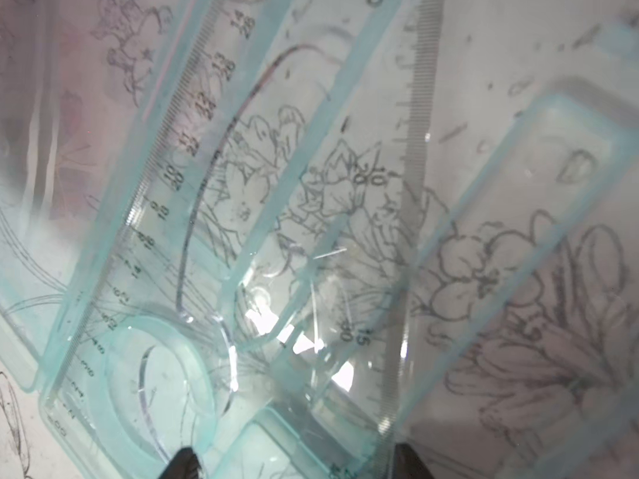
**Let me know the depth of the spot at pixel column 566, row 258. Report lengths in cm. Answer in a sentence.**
The distance between the lens and the spot at pixel column 566, row 258 is 8.3 centimeters.

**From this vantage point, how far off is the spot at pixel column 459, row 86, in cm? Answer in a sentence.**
Relative to the camera, the spot at pixel column 459, row 86 sits at a depth of 8.7 centimeters.

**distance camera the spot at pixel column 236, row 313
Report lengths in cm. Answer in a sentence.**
Measured from the camera, the spot at pixel column 236, row 313 is 11.3 centimeters away.

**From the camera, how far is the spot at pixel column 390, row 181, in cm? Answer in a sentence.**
The spot at pixel column 390, row 181 lies at roughly 9.4 centimeters from the camera.

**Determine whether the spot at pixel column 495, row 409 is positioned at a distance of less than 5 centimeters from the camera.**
nope

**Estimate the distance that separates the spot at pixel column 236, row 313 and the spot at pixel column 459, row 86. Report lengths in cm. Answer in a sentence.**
The Euclidean distance from the spot at pixel column 236, row 313 to the spot at pixel column 459, row 86 measures 7.8 centimeters.

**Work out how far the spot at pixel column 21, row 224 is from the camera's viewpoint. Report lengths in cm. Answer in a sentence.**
The spot at pixel column 21, row 224 has a depth from the camera of 14.7 centimeters.

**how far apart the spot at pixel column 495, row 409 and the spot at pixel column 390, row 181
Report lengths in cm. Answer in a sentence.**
In the real scene, the spot at pixel column 495, row 409 and the spot at pixel column 390, row 181 are separated by 5.3 centimeters, point to point.

